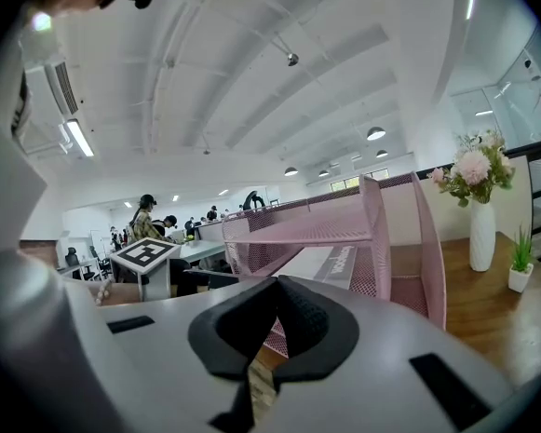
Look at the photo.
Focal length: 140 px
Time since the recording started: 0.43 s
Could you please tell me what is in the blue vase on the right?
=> The vase is actually white, and it holds pink flowers with green leaves.
So which is further, point (358, 106) or the spot at (323, 263)?
=> Point (358, 106).
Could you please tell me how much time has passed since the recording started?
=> 0.43 s
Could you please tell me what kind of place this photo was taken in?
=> An indoor office or workspace
What depth would a depth sensor at the camera report for point (359, 100)?
=> 8.6 feet.
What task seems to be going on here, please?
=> Possibly handling items at a desk rack
